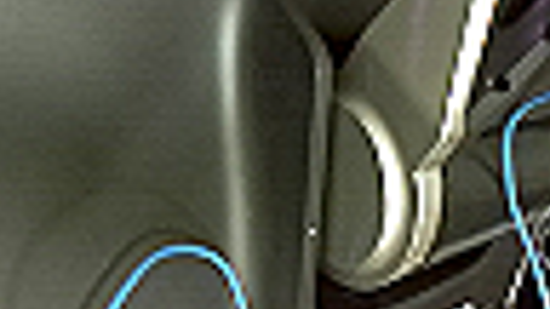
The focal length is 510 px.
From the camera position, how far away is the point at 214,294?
0.987 feet

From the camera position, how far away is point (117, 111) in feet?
0.845

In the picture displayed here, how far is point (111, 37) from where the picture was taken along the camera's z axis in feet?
0.823

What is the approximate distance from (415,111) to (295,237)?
0.102 metres

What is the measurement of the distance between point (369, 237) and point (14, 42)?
0.188 meters

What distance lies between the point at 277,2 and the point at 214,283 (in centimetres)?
16.1

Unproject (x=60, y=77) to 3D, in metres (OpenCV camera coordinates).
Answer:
(-0.097, -0.035, 0.242)

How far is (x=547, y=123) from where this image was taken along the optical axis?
0.307 m

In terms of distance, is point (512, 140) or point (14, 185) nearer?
point (14, 185)

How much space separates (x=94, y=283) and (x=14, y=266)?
3.7 cm

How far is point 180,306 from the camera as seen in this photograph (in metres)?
0.290

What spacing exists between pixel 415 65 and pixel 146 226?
0.158m

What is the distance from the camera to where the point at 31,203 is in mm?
242

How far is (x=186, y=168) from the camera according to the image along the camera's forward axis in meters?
0.280

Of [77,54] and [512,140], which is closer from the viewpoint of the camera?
[77,54]

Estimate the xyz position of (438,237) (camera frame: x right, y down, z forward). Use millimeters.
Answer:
(86, 44, 264)

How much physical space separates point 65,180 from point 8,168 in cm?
2.4

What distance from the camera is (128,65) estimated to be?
257 mm

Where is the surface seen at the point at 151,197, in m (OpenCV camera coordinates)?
(-0.063, 0.022, 0.272)

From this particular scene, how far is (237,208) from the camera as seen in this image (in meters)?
0.297
